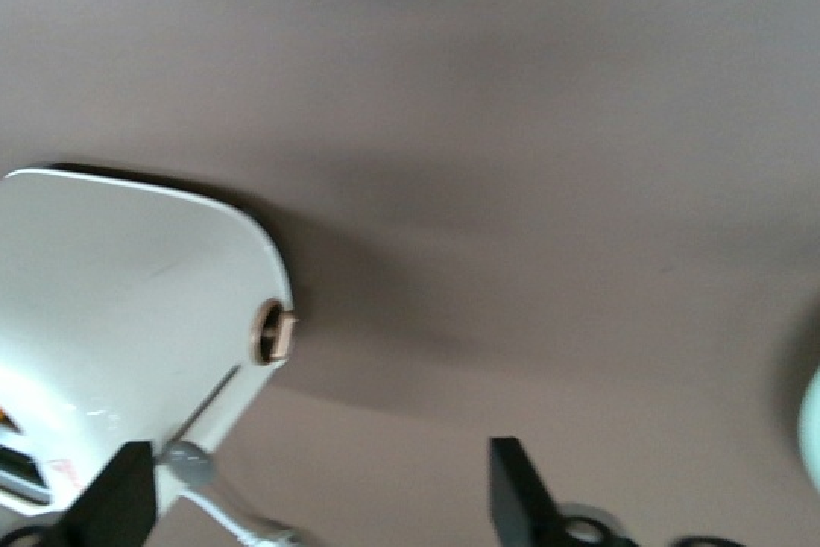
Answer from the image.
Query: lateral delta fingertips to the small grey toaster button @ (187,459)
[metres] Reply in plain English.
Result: The side offset from the fingertips to the small grey toaster button @ (187,459) works out to 0.070 metres left.
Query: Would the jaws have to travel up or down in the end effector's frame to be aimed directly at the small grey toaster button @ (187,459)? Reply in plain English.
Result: In the end effector's frame, pointing straight at the small grey toaster button @ (187,459) requires the gripper to move down.
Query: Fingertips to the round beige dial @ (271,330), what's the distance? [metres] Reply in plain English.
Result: The straight-line distance between the gripper tips and the round beige dial @ (271,330) is 0.192 metres.
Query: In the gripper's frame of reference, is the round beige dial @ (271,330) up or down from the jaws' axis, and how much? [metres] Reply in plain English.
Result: For the arm to point straight at the round beige dial @ (271,330), its up/down shift in the gripper's own frame is 0.026 metres down.
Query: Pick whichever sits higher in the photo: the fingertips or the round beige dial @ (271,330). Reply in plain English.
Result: The round beige dial @ (271,330) is higher in the photo.
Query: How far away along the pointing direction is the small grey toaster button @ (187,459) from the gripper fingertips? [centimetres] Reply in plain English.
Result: Depth-wise, along the approach, the small grey toaster button @ (187,459) lies in front of the fingers by 9.8 centimetres.
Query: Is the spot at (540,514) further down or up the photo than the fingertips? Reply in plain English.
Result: The spot at (540,514) is further down in the photo.
